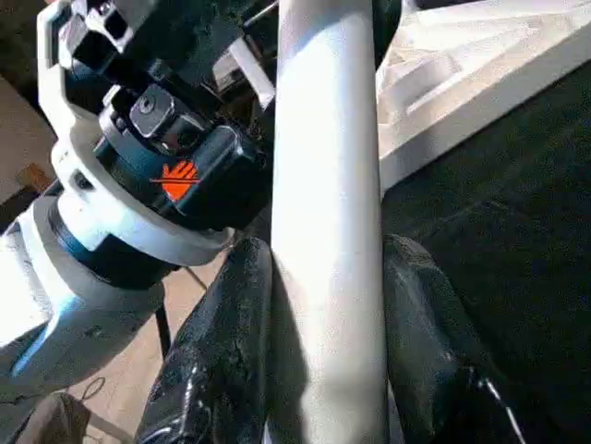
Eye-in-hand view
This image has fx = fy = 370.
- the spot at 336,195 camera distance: 9.2 cm
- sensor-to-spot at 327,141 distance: 9.6 cm
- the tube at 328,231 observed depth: 8.9 cm
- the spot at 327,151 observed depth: 9.5 cm
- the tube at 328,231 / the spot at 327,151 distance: 2.2 cm
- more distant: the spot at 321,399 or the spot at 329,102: the spot at 329,102
